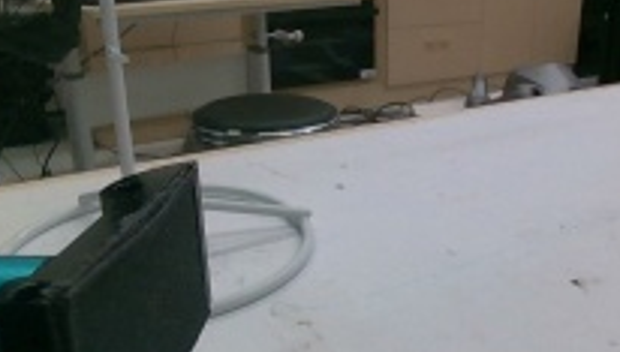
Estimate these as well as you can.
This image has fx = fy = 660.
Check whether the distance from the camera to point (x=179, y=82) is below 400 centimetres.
Yep.
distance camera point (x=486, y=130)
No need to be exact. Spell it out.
Forty-eight centimetres.
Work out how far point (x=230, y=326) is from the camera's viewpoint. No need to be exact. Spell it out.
Twenty-five centimetres.
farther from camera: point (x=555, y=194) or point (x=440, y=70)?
Point (x=440, y=70).
